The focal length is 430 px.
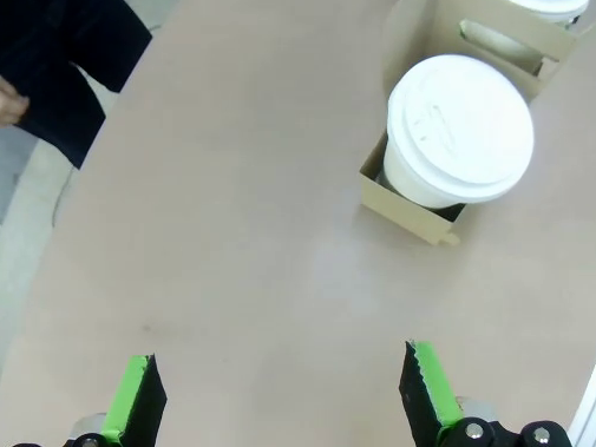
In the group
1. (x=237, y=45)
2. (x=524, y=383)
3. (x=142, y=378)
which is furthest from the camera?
(x=237, y=45)

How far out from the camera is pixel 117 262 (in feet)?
1.431

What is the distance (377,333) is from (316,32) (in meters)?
0.335

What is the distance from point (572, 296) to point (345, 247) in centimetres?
23.6

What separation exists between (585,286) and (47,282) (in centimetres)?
59.2

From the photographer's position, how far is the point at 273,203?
0.423m

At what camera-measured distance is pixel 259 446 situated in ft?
1.219

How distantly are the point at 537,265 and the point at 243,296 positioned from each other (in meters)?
0.290

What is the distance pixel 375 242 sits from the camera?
400 mm

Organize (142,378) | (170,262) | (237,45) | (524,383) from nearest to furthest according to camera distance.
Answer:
(142,378) < (524,383) < (170,262) < (237,45)

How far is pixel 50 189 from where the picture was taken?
1.518 metres

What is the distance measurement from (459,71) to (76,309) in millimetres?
442

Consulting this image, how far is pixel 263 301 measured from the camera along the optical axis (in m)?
0.403

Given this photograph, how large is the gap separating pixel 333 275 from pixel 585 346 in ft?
0.879

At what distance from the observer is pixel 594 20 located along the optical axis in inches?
16.31

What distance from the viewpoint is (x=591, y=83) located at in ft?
1.307

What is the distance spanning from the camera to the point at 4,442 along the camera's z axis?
41.0cm

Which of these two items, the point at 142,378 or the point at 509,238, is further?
the point at 509,238

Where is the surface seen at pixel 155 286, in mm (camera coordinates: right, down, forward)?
(-148, 64, 423)

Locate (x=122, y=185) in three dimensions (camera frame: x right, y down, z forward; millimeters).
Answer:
(-198, -45, 456)

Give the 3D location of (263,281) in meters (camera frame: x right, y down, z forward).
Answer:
(-0.033, 0.055, 0.407)

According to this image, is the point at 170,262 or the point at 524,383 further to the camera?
the point at 170,262

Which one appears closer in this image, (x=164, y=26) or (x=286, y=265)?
(x=286, y=265)
